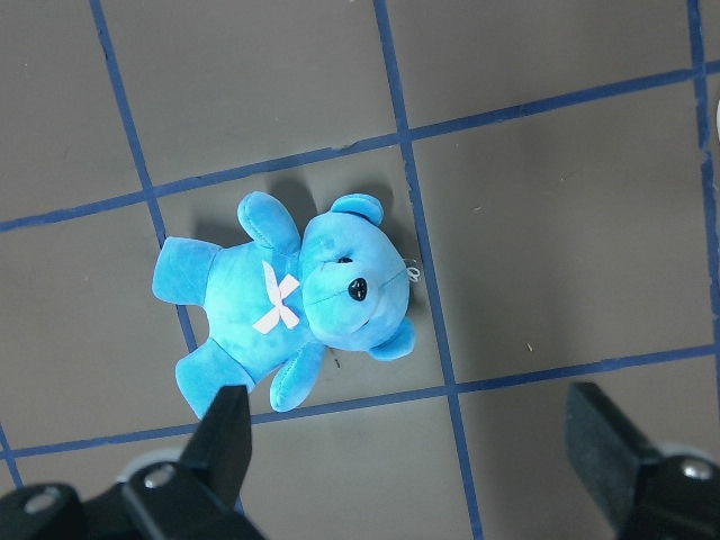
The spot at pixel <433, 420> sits 482 mm from the camera.
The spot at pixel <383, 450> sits 492 mm from the camera.
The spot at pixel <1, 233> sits 499 mm from the camera.
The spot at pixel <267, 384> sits 496 mm from the camera.
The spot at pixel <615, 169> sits 434 mm from the camera.
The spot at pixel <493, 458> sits 482 mm from the camera.
